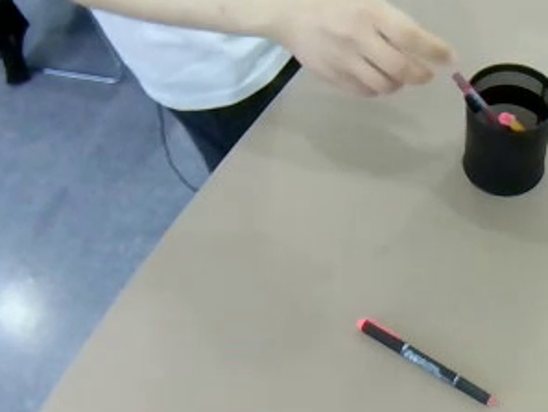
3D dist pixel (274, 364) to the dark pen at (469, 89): 299 mm
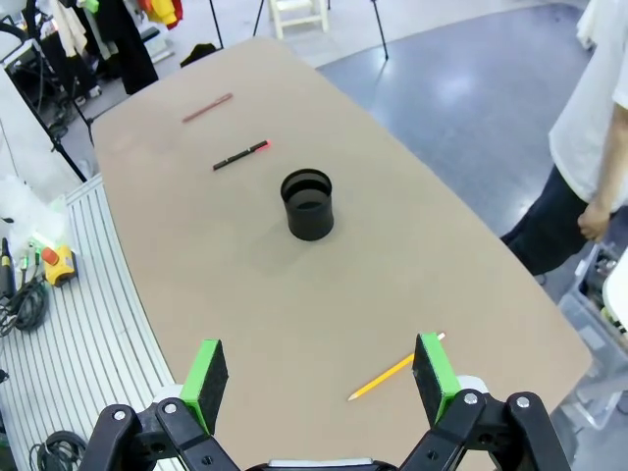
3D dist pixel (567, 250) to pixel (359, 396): 884 mm
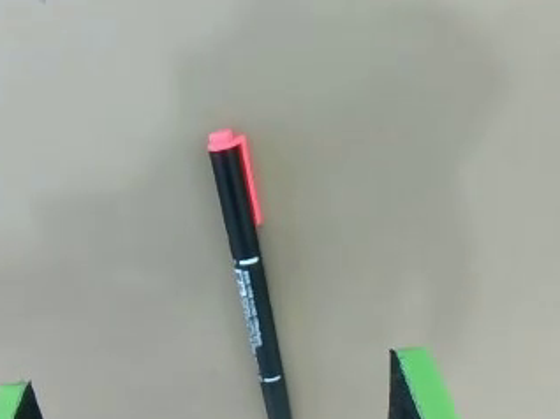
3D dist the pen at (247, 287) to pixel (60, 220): 77 mm
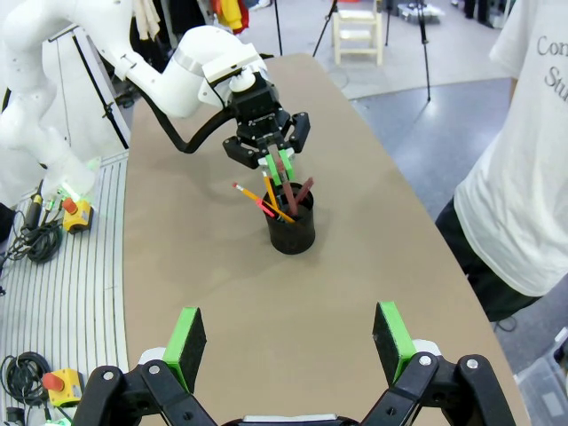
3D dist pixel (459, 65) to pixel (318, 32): 1500 mm
